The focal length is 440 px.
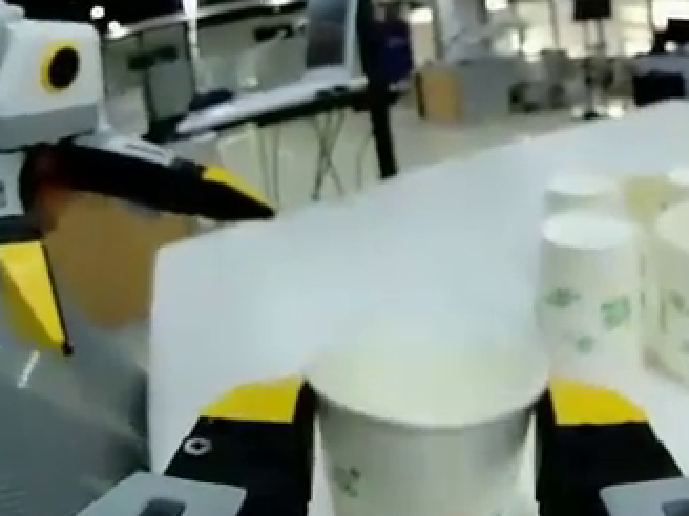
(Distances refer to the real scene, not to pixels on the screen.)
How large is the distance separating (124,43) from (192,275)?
6560 mm

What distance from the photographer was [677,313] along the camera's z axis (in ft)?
0.557

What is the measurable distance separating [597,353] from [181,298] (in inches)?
13.80

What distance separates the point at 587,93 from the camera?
172.24 inches

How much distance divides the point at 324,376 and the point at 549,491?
59 mm

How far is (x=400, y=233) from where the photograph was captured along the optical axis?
0.454 m

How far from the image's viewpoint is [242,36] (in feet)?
18.028

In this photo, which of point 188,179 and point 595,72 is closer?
point 188,179

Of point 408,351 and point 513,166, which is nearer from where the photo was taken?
point 408,351

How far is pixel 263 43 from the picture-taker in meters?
5.443

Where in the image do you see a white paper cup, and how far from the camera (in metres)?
(427, 491), 0.092 metres

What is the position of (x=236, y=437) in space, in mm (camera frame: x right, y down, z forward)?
(-23, 37, 84)

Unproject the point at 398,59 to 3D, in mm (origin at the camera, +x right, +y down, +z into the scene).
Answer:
(624, -2457, 5097)

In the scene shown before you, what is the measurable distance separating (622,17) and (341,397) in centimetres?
576.6

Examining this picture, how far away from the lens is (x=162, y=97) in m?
5.739

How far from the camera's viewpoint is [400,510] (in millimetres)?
96

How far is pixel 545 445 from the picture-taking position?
0.081 m
